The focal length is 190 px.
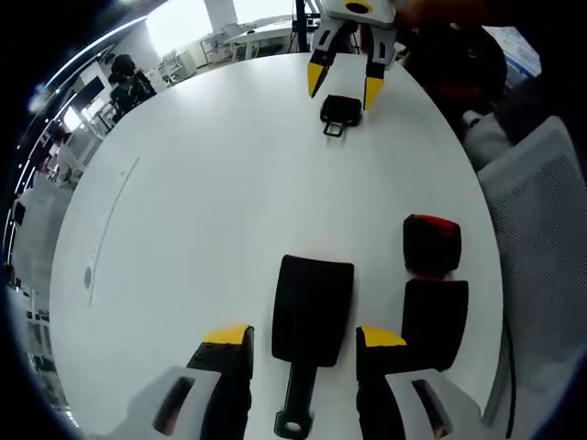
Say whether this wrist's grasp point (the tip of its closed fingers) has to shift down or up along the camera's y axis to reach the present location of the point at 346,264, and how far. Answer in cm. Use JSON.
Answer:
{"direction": "up", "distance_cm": 3.8}

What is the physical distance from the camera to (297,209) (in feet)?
0.578

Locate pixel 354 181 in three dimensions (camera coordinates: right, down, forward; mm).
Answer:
(51, -50, 183)

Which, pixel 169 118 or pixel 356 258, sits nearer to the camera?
pixel 356 258

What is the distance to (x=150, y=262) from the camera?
0.554 ft

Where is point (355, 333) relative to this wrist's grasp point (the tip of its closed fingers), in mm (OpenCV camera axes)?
(37, 19, 16)

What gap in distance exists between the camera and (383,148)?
0.653 ft

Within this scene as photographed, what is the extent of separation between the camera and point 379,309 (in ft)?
0.450

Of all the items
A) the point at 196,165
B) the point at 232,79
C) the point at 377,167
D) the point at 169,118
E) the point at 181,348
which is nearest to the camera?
the point at 181,348

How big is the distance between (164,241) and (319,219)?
170mm

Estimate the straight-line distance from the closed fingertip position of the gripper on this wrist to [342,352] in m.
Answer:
0.044

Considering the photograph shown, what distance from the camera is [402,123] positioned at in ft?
0.715

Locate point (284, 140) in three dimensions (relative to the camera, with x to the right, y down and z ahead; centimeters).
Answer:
(-2.2, -11.0, 21.4)

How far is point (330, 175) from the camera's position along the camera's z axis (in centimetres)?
18.8

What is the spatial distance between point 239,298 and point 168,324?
89 mm

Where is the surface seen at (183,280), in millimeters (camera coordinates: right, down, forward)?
(-115, 46, 159)

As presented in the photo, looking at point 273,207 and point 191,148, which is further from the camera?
point 191,148

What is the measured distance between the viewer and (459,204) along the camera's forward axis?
165mm

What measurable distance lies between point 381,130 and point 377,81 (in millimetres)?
68

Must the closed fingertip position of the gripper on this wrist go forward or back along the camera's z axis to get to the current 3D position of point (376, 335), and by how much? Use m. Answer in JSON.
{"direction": "back", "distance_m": 0.028}

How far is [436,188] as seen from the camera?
17.4 cm

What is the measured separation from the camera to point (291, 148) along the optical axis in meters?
0.207

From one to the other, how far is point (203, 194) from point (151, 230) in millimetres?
83

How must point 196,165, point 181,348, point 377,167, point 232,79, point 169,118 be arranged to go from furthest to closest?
point 232,79 > point 169,118 > point 196,165 > point 377,167 > point 181,348

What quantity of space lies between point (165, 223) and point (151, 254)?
0.040 meters

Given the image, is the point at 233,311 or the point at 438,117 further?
the point at 438,117

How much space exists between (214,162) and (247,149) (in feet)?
0.146
